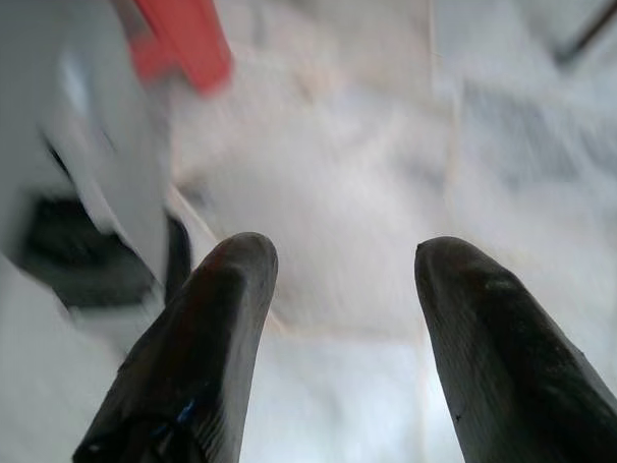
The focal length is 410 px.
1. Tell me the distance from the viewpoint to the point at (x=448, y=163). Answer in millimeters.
The point at (x=448, y=163) sits about 554 mm away.
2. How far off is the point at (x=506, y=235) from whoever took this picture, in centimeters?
Depth: 55.6 cm.
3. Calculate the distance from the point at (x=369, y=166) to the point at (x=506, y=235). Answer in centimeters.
Somewhere around 21.2 cm.
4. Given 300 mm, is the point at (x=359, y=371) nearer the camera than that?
nope
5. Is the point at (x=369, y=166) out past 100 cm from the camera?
nope
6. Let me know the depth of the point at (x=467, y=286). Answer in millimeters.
About 72 mm.
